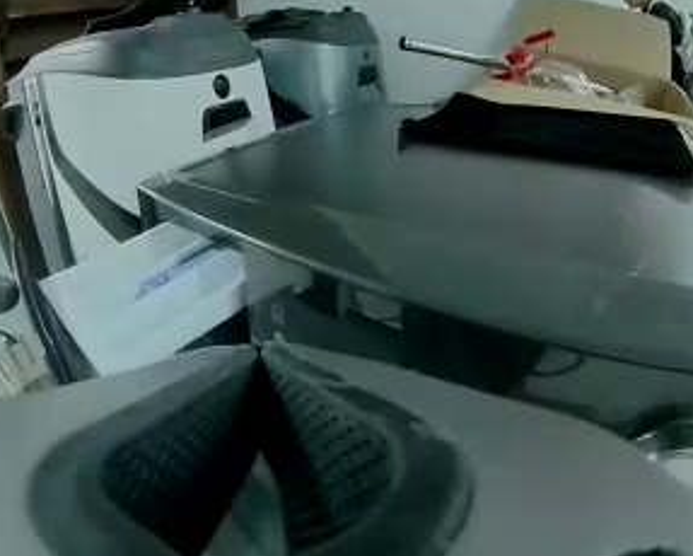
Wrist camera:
1. Point to the white tray, then give the depth in inches. Don't guess: give 'NOT_FOUND' if it isn't shown.
<146, 279>, 11.8 inches
2. how far between the spot at pixel <283, 80> and the spot at pixel <208, 286>
Tell me briefly.
About 41.5 inches apart.
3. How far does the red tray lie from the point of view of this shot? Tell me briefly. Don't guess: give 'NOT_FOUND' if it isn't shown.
NOT_FOUND
